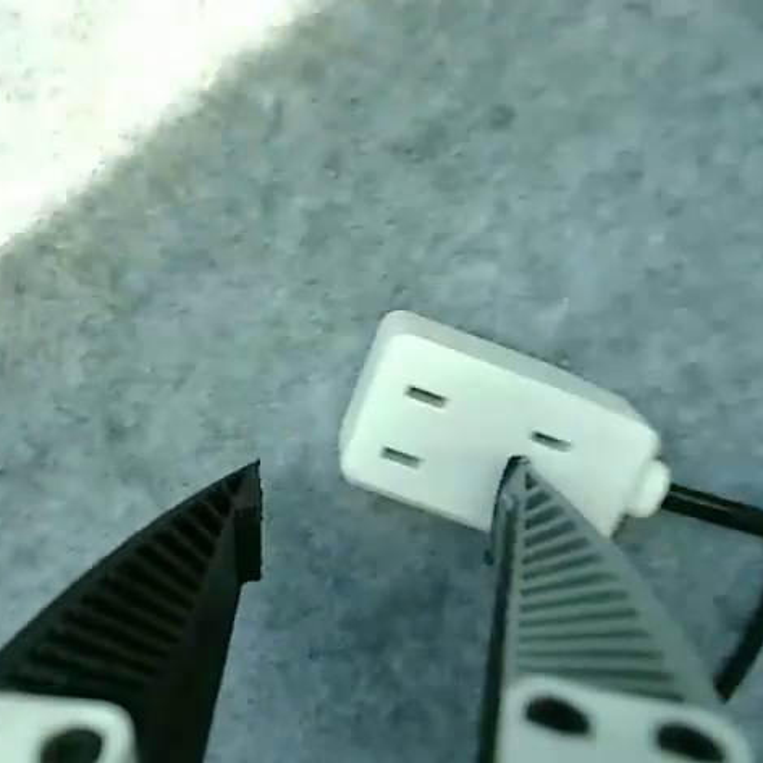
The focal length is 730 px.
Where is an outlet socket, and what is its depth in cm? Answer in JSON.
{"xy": [492, 427], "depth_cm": 12.9}
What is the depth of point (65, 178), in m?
0.13
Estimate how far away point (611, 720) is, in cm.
7.2
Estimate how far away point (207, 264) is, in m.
0.13
